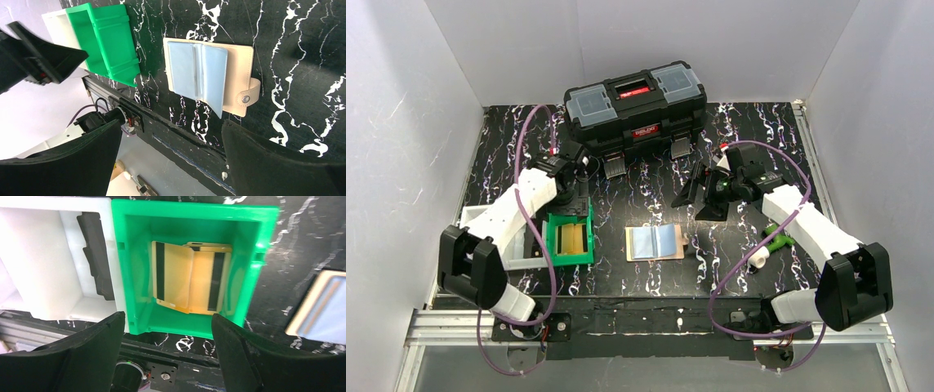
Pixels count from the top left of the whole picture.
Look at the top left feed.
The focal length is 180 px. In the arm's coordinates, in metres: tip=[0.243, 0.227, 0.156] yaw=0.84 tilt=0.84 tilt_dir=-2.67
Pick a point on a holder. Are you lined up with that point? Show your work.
Holder: at (239, 65)
Where the gripper would land if lowered straight down: (246, 73)
Offset right in the image: about -0.012 m
Offset up in the image: about 0.006 m
Image right, in the arm's axes = (cos(yaw), sin(yaw)) = (cos(0.84), sin(0.84)) = (0.667, 0.745)
Image up, in the arm's axes = (-sin(yaw), cos(yaw)) = (-0.745, 0.667)
Move = offset right * image right + offset up * image up = -0.012 * (0.667, 0.745) + 0.006 * (-0.745, 0.667) = (-0.012, -0.005) m
New position = tip + move = (0.243, 0.227) + (-0.012, -0.005) = (0.231, 0.222) m
Distance to move = sqrt((-0.012)^2 + (-0.005)^2) = 0.013 m
Lined up (within 0.02 m)? 0.013 < 0.02, so yes
